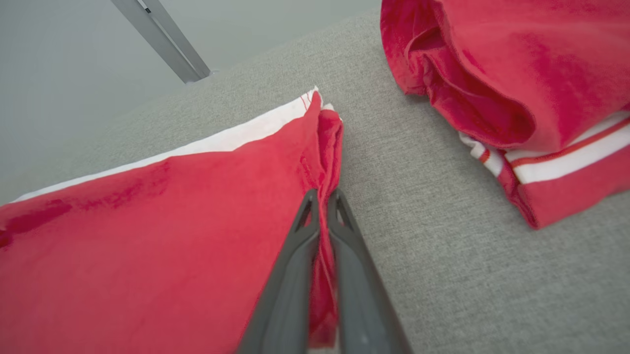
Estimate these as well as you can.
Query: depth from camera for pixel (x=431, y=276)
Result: 110 millimetres
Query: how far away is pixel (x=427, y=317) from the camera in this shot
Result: 103 millimetres
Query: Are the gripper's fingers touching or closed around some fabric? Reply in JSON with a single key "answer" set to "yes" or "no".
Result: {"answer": "yes"}
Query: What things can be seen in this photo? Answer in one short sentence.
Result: Two pieces of red and white fabric, a grey surface, a metal strip and a pair of dark gripper fingers are in view.
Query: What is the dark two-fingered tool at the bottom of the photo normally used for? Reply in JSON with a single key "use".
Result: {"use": "gripping and holding objects"}
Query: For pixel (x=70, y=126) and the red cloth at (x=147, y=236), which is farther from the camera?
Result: pixel (x=70, y=126)
